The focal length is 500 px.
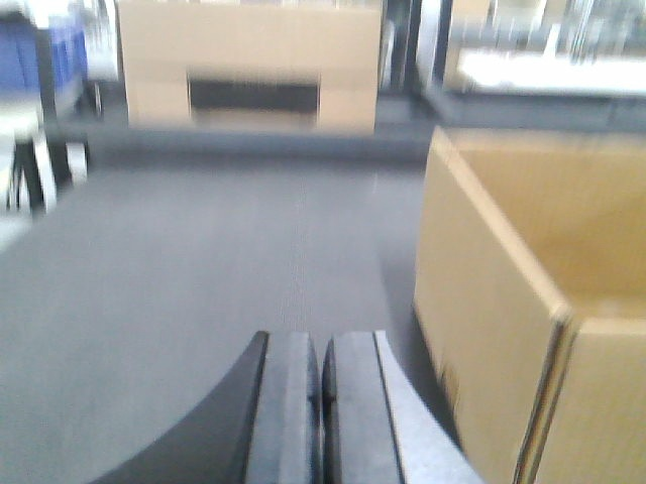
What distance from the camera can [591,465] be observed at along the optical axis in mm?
272

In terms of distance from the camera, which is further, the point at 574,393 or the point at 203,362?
the point at 203,362

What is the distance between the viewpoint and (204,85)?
88.3 centimetres

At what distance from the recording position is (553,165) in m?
0.509

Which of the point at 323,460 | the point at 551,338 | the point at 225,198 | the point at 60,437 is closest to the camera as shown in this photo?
the point at 323,460

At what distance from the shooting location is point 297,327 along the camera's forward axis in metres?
0.532

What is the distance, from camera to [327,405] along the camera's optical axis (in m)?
0.080

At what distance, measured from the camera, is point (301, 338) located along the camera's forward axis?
0.321 feet

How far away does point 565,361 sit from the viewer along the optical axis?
9.78 inches

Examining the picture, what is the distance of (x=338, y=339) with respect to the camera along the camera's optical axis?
98mm

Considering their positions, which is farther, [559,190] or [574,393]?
[559,190]

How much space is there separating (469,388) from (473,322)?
0.055 metres

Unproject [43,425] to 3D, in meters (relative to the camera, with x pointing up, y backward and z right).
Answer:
(-0.167, -0.410, -0.218)

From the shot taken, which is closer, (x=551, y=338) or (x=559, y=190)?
(x=551, y=338)

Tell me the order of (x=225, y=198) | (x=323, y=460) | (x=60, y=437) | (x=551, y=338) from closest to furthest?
(x=323, y=460)
(x=551, y=338)
(x=60, y=437)
(x=225, y=198)

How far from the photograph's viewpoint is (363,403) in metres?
0.080

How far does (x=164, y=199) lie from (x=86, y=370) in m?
0.389

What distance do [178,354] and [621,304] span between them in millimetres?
496

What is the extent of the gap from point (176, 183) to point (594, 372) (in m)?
0.740

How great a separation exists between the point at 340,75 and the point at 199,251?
427mm

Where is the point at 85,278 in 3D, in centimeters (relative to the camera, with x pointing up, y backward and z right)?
(-7.0, -60.4, -27.2)

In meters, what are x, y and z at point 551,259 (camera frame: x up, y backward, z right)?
(-0.043, -0.556, 0.266)

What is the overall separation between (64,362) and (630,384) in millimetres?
456
